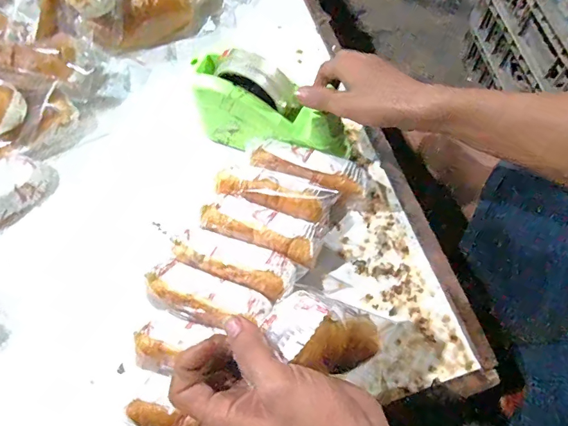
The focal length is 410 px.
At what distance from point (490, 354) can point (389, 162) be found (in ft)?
0.800

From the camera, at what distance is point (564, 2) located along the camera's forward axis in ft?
1.882

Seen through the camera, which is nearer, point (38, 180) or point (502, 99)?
point (502, 99)

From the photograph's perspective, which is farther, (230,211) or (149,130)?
(149,130)

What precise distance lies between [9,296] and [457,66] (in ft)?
3.232

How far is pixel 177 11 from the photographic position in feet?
1.951

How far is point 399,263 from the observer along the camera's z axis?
47.0 cm

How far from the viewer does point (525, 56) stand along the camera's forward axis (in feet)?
2.248

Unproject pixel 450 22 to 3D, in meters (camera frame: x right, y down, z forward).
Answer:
(0.434, -0.494, 1.049)

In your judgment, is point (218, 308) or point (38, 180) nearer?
point (218, 308)

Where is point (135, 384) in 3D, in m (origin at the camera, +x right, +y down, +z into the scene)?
(-0.156, 0.181, 0.448)

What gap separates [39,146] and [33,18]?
0.186 meters

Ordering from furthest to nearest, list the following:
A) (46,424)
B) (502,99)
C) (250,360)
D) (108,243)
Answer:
(108,243) → (46,424) → (502,99) → (250,360)

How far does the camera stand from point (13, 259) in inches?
20.08

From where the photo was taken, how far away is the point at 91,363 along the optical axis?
458mm

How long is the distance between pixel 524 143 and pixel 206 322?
33.0 centimetres

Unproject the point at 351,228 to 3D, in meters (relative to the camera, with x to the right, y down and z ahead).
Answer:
(0.082, 0.019, 0.493)

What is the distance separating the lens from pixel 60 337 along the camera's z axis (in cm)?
47.3

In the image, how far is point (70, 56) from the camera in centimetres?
53.7

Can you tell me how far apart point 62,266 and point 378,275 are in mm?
372

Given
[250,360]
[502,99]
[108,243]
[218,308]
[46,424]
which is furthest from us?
[108,243]

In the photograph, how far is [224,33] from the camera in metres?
0.627

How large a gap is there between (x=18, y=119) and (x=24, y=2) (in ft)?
0.601
